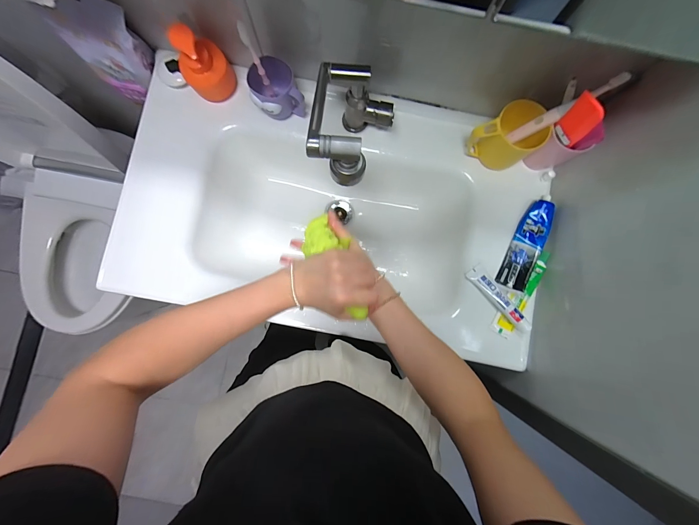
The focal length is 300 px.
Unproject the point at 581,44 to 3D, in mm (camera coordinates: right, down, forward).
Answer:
(329, -308, 418)

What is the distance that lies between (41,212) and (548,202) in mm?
1428

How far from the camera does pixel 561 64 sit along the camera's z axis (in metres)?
0.447

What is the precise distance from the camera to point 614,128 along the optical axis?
47.8 cm

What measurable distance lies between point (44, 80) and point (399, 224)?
1.254 m

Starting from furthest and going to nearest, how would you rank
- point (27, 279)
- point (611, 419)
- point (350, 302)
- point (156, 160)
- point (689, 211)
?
point (27, 279), point (156, 160), point (611, 419), point (689, 211), point (350, 302)

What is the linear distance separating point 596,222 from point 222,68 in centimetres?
70.8

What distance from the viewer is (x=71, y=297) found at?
1.077 m

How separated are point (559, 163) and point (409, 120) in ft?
0.996

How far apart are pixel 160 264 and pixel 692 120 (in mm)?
888

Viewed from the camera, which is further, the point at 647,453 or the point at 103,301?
the point at 103,301

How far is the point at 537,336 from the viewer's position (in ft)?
1.953

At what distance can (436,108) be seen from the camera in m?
0.599

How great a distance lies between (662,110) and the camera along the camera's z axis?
0.411 m

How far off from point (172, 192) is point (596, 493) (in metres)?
0.854

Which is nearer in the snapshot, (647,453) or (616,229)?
(647,453)

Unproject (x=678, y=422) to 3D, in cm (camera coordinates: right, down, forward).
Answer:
(38.7, 18.8, 34.8)

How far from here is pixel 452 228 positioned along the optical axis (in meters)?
0.610

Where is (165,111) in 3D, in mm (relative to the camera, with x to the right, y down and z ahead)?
(-361, -295, 579)

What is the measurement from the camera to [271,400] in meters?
0.387

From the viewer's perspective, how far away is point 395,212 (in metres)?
0.689

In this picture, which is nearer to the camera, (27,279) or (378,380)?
(378,380)

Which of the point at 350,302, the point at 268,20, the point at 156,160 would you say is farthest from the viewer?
the point at 156,160
